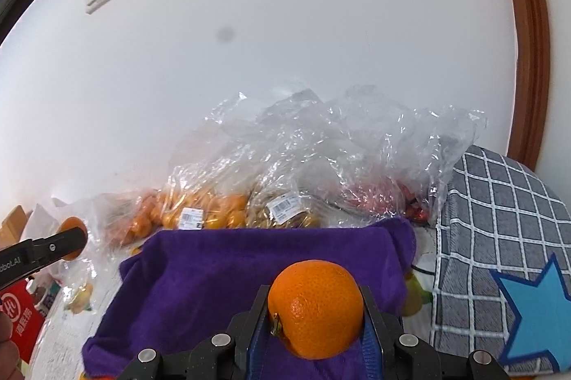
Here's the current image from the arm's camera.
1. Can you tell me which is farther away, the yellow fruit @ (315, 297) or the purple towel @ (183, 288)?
Looks like the purple towel.
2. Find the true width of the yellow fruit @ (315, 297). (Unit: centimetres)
About 3.6 centimetres.
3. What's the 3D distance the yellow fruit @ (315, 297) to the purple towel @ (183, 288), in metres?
Around 0.263 metres, point to point.
